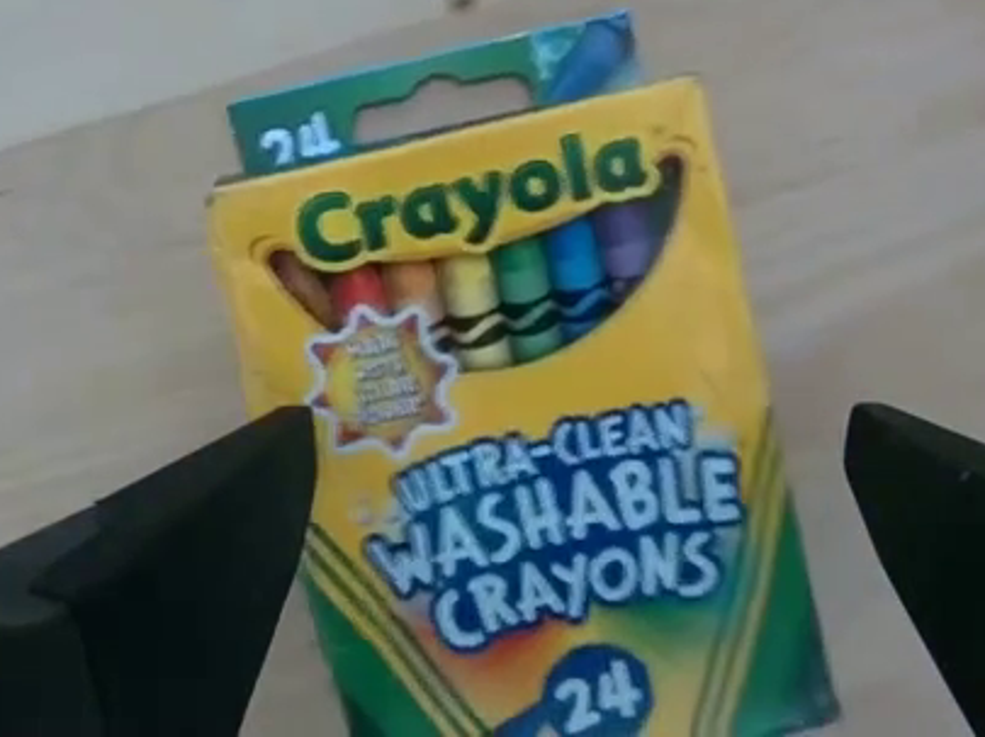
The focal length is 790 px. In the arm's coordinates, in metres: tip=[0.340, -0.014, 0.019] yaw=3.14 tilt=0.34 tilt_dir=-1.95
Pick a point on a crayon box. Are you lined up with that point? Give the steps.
Crayon box: at (511, 422)
Spot straight below the gripper: (587, 444)
Error right in the image: about -0.010 m
Error up in the image: about 0.003 m
Image right, in the arm's axes = (cos(yaw), sin(yaw)) = (cos(3.14), sin(3.14)) = (-1.000, 0.002)
Image up, in the arm's axes = (-sin(yaw), cos(yaw)) = (-0.002, -1.000)
Move = error right * image right + error up * image up = -0.010 * (-1.000, 0.002) + 0.003 * (-0.002, -1.000) = (0.010, -0.003) m
Target = tip + move = (0.340, -0.014) + (0.010, -0.003) = (0.350, -0.017) m
Distance to move = sqrt(0.010^2 + (-0.003)^2) = 0.010 m
Lined up (within 0.02 m)? 0.010 < 0.02, so yes
